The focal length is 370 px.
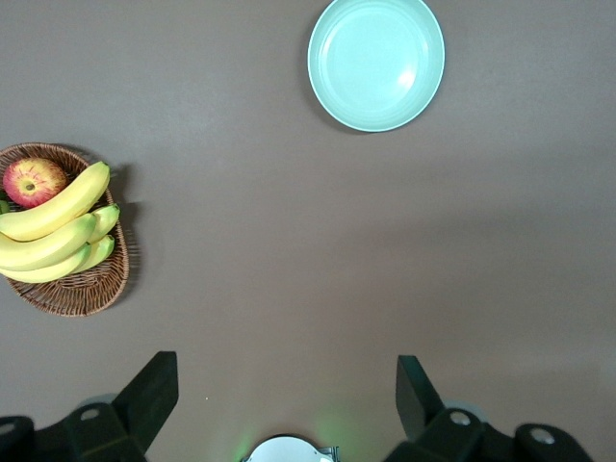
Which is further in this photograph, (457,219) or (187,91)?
(457,219)

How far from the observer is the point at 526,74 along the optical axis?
0.567 meters

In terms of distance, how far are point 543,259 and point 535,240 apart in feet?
0.130

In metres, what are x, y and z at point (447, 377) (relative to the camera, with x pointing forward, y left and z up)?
(0.697, -0.255, -0.268)

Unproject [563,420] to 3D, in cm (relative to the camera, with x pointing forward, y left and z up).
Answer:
(72.9, -49.7, -36.4)

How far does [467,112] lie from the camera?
1.896 ft

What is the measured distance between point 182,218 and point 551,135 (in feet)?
1.998

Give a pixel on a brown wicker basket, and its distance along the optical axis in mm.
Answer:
[82,294], 617 mm

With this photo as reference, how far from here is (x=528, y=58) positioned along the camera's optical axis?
562 millimetres

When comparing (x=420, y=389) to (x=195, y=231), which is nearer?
(x=420, y=389)

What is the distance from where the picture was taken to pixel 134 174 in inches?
23.05

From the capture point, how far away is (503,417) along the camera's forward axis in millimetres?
723

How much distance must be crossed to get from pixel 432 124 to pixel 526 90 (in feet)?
0.499

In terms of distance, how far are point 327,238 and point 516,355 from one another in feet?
1.388

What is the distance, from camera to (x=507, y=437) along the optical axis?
10.5cm

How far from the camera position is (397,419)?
716 millimetres

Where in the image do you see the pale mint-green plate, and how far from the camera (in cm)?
[375,63], 55.4 cm

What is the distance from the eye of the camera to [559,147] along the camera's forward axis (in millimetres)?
598

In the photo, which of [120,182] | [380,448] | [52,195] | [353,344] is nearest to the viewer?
[52,195]
